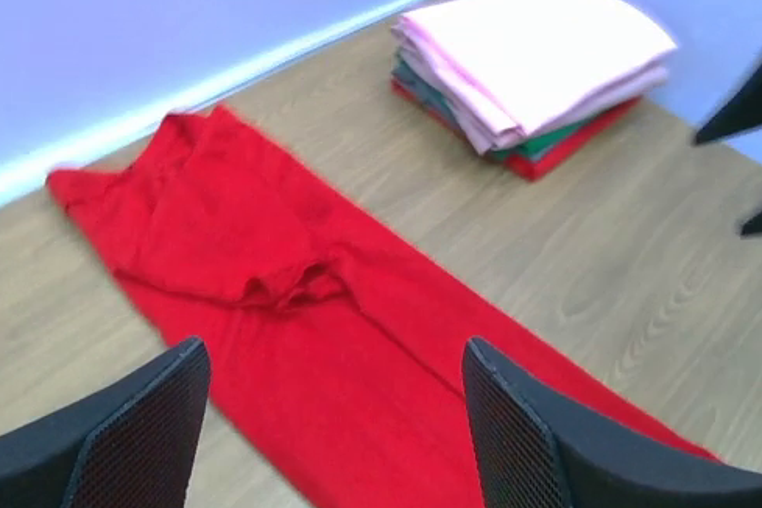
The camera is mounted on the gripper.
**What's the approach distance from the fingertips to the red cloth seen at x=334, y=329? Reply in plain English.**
To be level with the red cloth seen at x=334, y=329, the gripper must still advance 22 centimeters.

